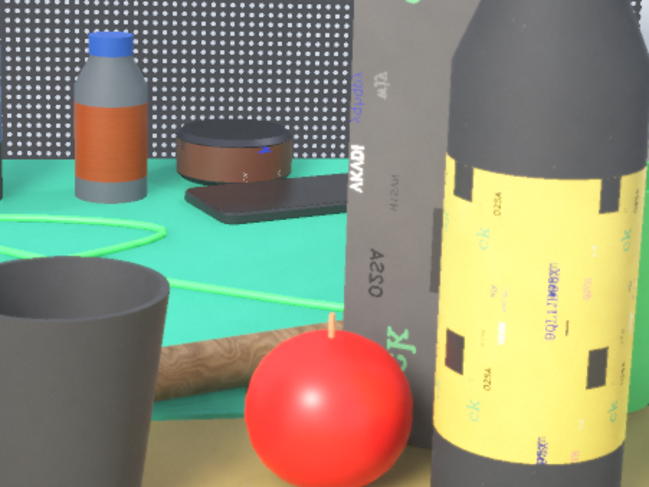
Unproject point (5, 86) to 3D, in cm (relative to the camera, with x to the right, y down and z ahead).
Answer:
(-29.6, -14.5, 148.9)

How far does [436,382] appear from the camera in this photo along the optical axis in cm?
63.2

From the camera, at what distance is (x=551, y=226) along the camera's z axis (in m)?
0.578

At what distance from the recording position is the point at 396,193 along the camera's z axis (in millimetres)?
684

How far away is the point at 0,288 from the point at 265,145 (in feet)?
1.701

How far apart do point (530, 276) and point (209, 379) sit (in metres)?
0.216

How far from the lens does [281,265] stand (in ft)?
3.182

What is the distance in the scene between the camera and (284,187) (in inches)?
44.14

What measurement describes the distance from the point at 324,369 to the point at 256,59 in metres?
0.895

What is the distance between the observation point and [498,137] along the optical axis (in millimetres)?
577

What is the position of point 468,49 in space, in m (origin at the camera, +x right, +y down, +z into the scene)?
(0.053, -0.071, 0.586)

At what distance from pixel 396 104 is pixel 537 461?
0.541ft

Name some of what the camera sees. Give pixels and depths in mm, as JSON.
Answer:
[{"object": "bottle", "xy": [111, 122], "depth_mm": 1081}, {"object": "can", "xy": [233, 151], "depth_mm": 1138}]

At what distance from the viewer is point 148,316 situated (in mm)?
597

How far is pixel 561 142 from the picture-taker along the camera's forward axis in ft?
1.869
